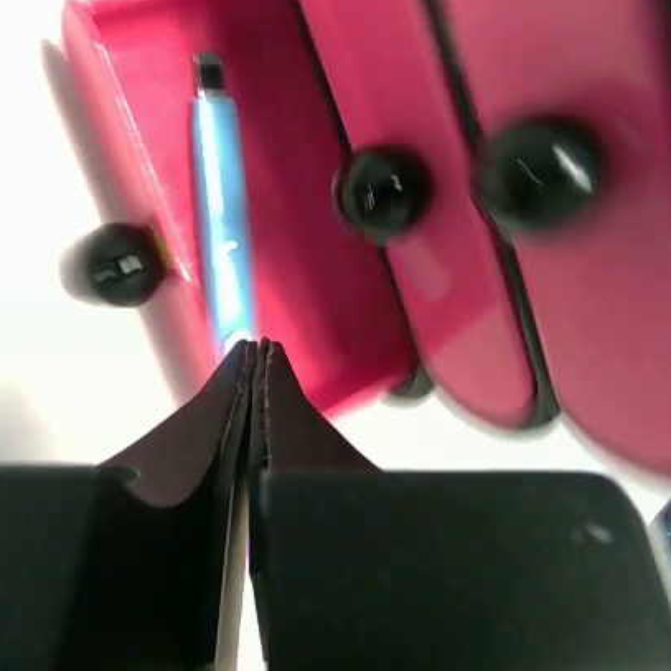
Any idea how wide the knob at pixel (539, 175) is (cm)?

2.7cm

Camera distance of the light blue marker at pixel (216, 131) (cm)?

25.0cm

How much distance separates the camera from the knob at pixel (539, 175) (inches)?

5.6in

